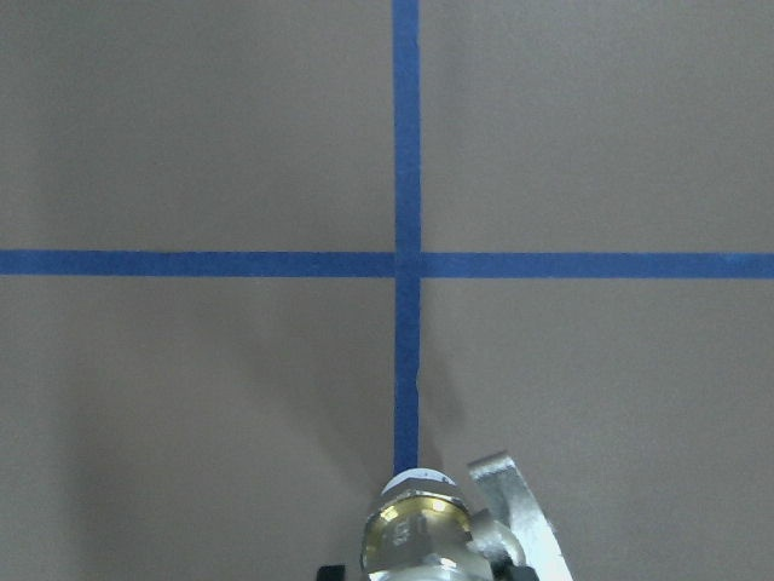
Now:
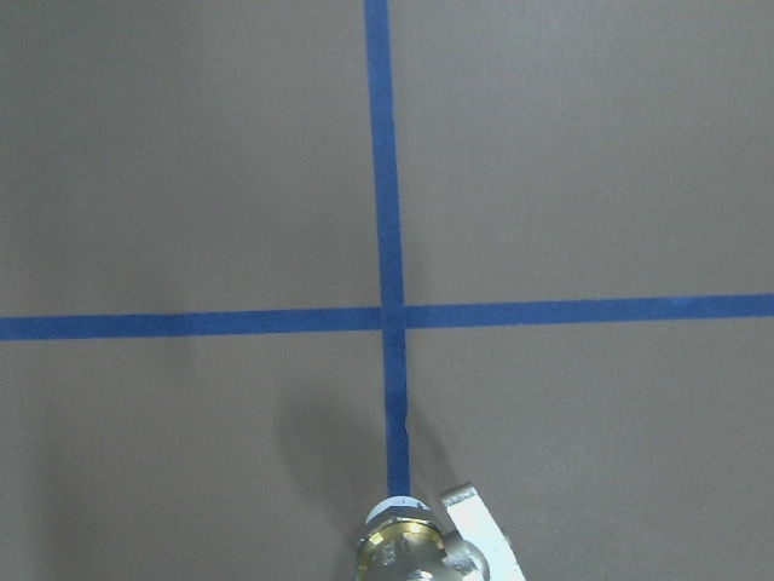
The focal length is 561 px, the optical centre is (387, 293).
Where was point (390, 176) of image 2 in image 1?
[410, 104]
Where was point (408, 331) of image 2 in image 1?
[423, 280]
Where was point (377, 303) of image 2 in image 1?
[391, 248]
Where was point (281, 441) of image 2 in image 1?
[282, 394]
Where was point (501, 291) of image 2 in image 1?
[530, 239]
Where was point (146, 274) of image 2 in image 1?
[141, 207]
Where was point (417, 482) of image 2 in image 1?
[428, 444]
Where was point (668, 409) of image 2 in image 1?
[711, 378]
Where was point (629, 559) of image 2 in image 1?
[656, 539]
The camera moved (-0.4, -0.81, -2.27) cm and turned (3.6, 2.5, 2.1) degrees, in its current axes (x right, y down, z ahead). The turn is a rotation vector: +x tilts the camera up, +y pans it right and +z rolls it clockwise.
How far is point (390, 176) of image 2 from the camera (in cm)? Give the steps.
Match in image 1: (410, 104)
Lens distortion: small
With the camera's turn undone = (410, 104) rotated by (-3.6, -2.5, -2.1) degrees = (379, 142)
Parallax in y = 142 − 176 = -34 px
Pixels from centre = 142 − 293 = -151 px
Depth = (focal length × move down − pixels from centre × move ahead) ÷ parallax = (561 × (-0.81) − (-151) × (-2.27)) ÷ (-34) = (-454.41 − 342.77) ÷ (-34) = -797.18 ÷ (-34) = 23.4 cm
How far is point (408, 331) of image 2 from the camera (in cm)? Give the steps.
Match in image 1: (423, 280)
Lens distortion: small
With the camera's turn undone = (423, 280) rotated by (-3.6, -2.5, -2.1) degrees = (399, 314)
Parallax in y = 314 − 331 = -17 px
Pixels from centre = 314 − 293 = 21 px
Depth = (focal length × move down − pixels from centre × move ahead) ÷ parallax = (561 × (-0.81) − 21 × (-2.27)) ÷ (-17) = (-454.41 − (-47.67)) ÷ (-17) = -406.74 ÷ (-17) = 23.9 cm
